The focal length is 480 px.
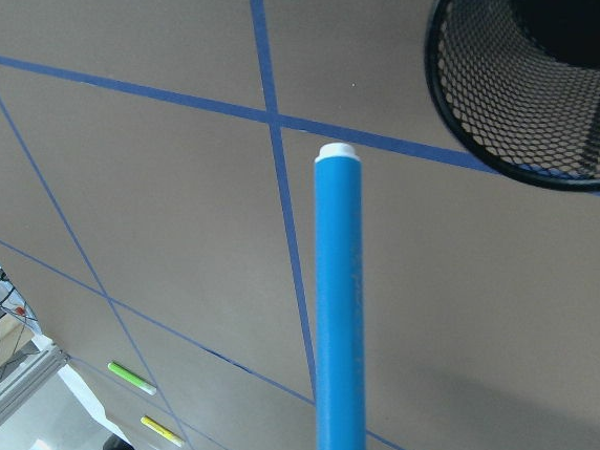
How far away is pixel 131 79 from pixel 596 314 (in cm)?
39.1

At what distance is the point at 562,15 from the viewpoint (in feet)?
0.706

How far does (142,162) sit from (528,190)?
13.98 inches

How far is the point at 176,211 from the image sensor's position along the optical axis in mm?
503

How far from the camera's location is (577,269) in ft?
0.957

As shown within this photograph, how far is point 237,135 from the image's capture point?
0.383m

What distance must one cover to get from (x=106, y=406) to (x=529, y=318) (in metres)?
1.344

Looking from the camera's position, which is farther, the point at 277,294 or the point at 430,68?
the point at 277,294

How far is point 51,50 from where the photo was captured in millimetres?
450

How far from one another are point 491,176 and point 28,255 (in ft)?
2.806

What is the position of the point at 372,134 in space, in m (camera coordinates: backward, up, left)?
(-0.312, 0.058, -0.047)

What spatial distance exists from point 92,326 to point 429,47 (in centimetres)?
93.8

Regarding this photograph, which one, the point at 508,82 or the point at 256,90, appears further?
the point at 256,90

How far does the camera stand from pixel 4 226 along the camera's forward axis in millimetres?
852

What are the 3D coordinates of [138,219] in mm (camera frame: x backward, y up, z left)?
(-561, 6, 187)

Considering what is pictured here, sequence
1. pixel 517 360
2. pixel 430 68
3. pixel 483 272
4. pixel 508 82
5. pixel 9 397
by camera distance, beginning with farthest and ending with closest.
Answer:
pixel 9 397 > pixel 517 360 > pixel 483 272 > pixel 508 82 > pixel 430 68

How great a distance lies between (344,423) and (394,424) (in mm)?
431

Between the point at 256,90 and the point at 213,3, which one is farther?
the point at 256,90

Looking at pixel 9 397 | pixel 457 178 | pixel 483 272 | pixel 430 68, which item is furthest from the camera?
pixel 9 397

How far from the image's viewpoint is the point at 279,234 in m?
0.432

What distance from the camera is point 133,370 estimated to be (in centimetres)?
98.4

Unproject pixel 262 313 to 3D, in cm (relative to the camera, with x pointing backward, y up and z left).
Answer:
(-53.7, -9.8, 4.1)

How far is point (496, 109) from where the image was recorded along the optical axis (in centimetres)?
19.1
